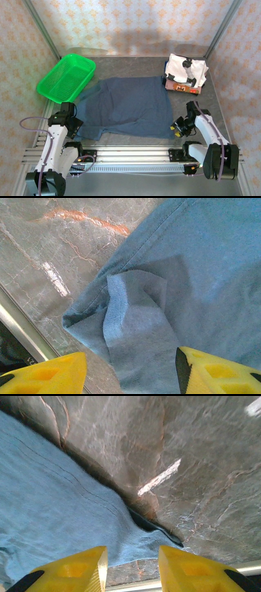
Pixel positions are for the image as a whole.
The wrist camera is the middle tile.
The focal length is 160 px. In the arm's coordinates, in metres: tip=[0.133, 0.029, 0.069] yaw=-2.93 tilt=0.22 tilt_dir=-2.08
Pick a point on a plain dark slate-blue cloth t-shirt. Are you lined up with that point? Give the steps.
Plain dark slate-blue cloth t-shirt: at (203, 259)
Spot straight below the gripper: (123, 324)
Gap right in the picture ≈ 0.079 m
Gap up in the picture ≈ 0.049 m
Picture right, in the arm's axes = (cos(yaw), sin(yaw)) = (cos(-2.93), sin(-2.93)) = (-0.978, -0.210)
Picture up, in the arm's axes = (-sin(yaw), cos(yaw)) = (0.210, -0.978)
Move = gap right × picture right + gap up × picture up = 0.079 × (-0.978, -0.210) + 0.049 × (0.210, -0.978) = (-0.067, -0.065) m
Goal = tip + move = (0.133, 0.029) + (-0.067, -0.065) = (0.066, -0.036) m
Length of the move = √((-0.067)² + (-0.065)²) = 0.093 m
Lined up (within 0.02 m)? 0.093 ≥ 0.02, so no
